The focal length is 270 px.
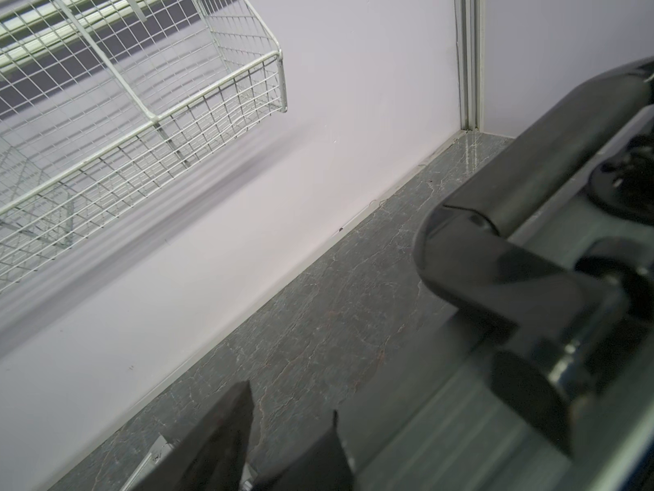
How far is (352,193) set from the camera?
0.535 m

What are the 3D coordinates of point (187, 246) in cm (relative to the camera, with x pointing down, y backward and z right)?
(0.1, -42.0, -20.3)

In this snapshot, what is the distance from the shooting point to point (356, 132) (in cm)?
49.1

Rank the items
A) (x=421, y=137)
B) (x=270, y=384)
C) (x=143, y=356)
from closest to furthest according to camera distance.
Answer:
(x=270, y=384) < (x=143, y=356) < (x=421, y=137)

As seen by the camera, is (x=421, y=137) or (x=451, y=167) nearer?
(x=451, y=167)

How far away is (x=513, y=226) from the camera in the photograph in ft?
0.235

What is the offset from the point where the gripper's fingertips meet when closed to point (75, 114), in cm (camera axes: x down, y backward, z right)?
(-17.4, -20.0, -26.1)

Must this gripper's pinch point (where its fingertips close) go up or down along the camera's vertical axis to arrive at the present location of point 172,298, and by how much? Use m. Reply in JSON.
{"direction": "down", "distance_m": 0.025}

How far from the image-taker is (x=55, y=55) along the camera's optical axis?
26.3 centimetres

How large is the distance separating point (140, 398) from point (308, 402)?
29.5cm

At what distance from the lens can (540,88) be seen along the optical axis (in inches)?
18.56

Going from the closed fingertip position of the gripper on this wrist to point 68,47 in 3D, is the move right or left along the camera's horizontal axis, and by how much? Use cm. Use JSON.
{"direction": "left", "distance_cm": 23.9}

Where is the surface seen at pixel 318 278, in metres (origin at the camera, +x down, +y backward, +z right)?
(0.052, -0.472, -0.012)

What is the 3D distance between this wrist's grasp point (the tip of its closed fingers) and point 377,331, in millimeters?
285

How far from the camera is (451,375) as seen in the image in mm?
59

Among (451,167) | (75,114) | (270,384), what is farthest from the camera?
(451,167)

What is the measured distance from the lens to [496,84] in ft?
1.747

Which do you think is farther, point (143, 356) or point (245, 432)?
point (143, 356)

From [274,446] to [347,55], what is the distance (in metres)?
0.518

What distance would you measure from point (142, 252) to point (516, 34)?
691 mm

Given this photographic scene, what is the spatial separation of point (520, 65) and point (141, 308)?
74.3cm

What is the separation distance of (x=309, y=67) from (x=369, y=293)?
0.327 m

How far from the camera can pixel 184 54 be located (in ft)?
1.056

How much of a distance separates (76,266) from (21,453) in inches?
10.53

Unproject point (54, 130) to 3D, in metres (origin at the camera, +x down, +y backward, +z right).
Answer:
(-0.108, -0.292, -0.271)

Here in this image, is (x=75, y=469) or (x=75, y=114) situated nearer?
(x=75, y=114)

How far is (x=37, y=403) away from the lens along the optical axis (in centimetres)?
39.5
